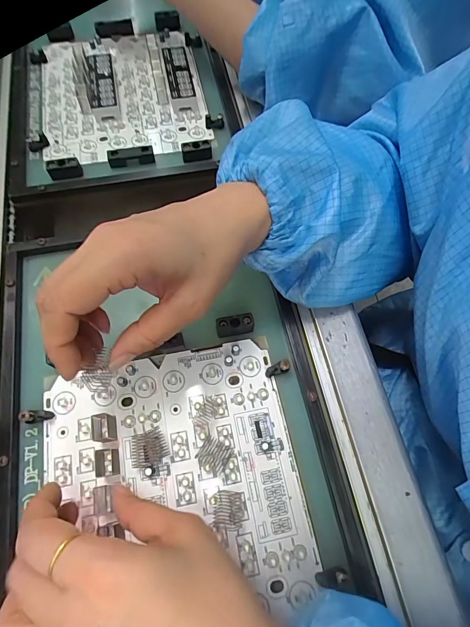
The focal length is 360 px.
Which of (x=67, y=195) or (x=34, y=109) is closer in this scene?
(x=67, y=195)

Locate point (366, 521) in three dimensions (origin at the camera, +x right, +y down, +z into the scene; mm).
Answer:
(89, 141, 244)

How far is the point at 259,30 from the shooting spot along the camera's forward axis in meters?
0.326

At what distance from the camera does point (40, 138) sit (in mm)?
366

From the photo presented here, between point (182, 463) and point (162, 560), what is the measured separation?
3.84 inches

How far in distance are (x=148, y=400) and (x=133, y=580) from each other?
0.439ft

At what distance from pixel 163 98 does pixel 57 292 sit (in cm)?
32.8

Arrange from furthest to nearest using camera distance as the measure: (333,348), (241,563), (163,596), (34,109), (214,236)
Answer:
(34,109), (333,348), (241,563), (214,236), (163,596)

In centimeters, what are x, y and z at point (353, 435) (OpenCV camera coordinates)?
(8.6, 8.9, 26.2)

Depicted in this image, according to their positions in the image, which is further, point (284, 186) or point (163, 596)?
point (284, 186)

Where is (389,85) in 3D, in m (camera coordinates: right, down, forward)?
(0.144, -0.212, 0.335)

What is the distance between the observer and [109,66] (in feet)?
1.356

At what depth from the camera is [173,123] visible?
397 mm

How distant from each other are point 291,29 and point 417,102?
13.7cm

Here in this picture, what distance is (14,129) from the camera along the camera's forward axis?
1.238ft

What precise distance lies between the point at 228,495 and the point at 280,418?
0.065m

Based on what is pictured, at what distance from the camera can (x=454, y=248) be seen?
22.0cm

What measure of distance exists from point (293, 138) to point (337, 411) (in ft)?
0.642

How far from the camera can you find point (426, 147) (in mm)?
249

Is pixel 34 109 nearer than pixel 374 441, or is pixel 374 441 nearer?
pixel 374 441

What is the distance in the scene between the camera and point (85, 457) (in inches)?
10.21

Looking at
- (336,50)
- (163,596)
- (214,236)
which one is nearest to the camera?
(163,596)

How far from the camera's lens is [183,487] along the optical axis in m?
0.254
